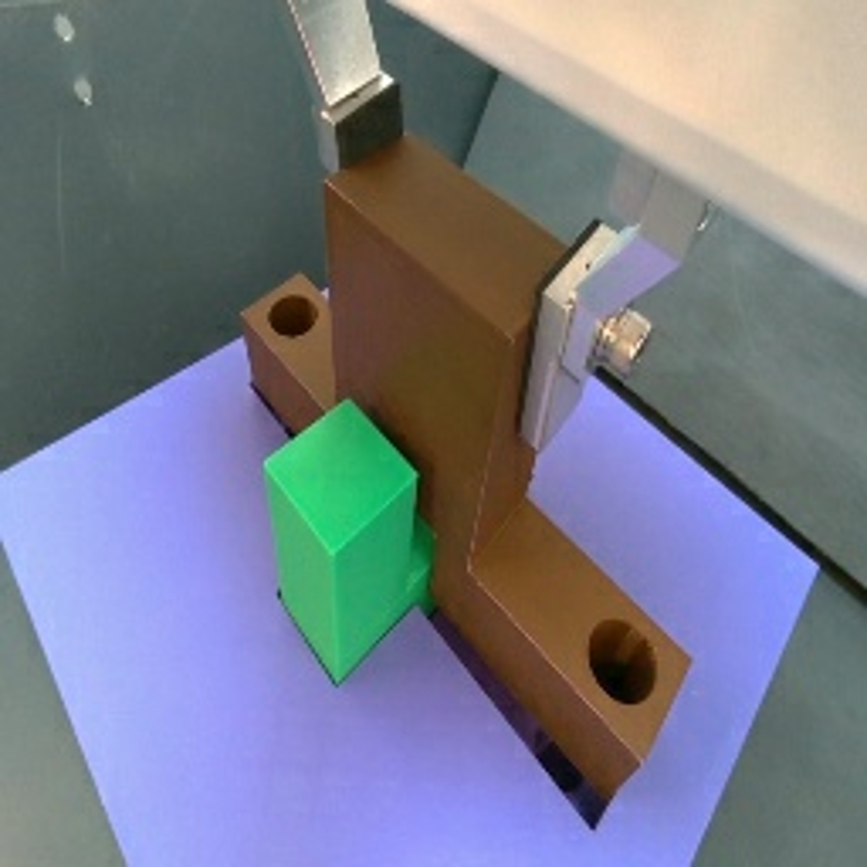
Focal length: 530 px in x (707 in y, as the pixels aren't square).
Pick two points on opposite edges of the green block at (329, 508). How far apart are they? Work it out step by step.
Real span ~ 6.3 cm
Edge pixels: (286, 443), (402, 618)
Span in pixels = sqrt((402 - 286)**2 + (618 - 443)**2) = 210 px
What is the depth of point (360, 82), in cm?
13.3
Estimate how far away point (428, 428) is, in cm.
14.3
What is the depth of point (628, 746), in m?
0.14
